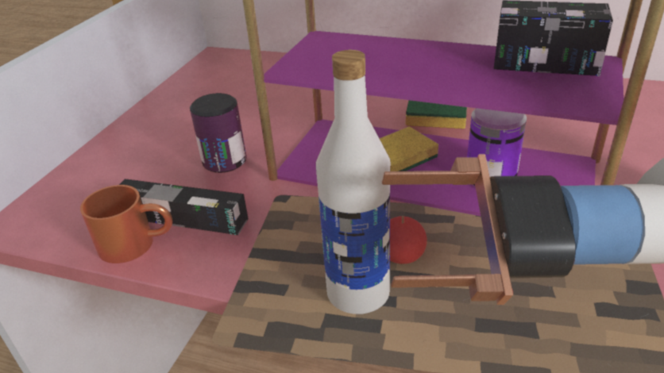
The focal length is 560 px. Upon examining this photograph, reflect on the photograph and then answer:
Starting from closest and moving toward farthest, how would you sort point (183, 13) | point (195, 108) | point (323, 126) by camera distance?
point (195, 108)
point (323, 126)
point (183, 13)

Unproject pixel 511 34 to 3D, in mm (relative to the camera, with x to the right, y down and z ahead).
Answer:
(234, -198, 738)

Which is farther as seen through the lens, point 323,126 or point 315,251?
point 323,126

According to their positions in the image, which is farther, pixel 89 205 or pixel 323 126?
pixel 323 126

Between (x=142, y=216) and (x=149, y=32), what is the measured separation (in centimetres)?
54.7

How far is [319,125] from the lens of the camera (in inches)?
39.75

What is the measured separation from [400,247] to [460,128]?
1.220ft

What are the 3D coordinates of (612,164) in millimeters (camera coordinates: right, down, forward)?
(331, -26, 668)

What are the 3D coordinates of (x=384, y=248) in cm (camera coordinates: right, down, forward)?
(5.8, 6.7, 61.7)

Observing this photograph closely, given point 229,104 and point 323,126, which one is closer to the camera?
point 229,104

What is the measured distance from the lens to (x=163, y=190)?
80.3 cm

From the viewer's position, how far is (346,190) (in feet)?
1.81

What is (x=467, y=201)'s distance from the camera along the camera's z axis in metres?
0.81

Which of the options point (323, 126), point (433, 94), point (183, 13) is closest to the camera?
point (433, 94)

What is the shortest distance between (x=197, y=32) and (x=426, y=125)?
0.63 meters

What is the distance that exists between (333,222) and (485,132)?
0.30 metres

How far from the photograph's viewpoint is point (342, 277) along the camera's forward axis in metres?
0.63

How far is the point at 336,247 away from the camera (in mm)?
604

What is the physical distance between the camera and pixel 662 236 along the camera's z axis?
0.43 m

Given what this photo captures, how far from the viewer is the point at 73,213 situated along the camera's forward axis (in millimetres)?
848

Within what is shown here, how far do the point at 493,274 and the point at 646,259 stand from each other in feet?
0.42

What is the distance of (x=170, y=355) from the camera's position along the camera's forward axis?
4.597 feet

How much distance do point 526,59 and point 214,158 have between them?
48.3 centimetres
